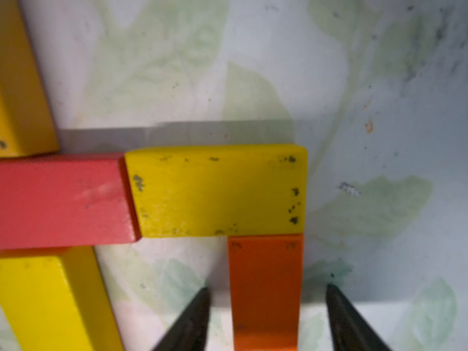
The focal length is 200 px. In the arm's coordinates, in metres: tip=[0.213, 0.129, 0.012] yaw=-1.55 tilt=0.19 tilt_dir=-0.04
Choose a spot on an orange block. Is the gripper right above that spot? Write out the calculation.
Orange block: pixel (265, 304)
Where the gripper would land: (270, 292)
Offset right in the image: about -0.003 m
Offset up in the image: about 0.007 m, after correcting for the viewing angle (in raw pixels, the point is below the landing spot)
Image right, in the arm's axes = (cos(yaw), sin(yaw)) = (cos(-1.55), sin(-1.55)) = (0.021, -1.000)
Image up, in the arm's axes = (-sin(yaw), cos(yaw)) = (1.000, 0.021)
Move = offset right * image right + offset up * image up = -0.003 * (0.021, -1.000) + 0.007 * (1.000, 0.021) = (0.007, 0.003) m
Target = tip + move = (0.213, 0.129) + (0.007, 0.003) = (0.220, 0.132) m
Distance to move = sqrt(0.007^2 + 0.003^2) = 0.008 m
Lined up (within 0.02 m)? 0.008 < 0.02, so yes
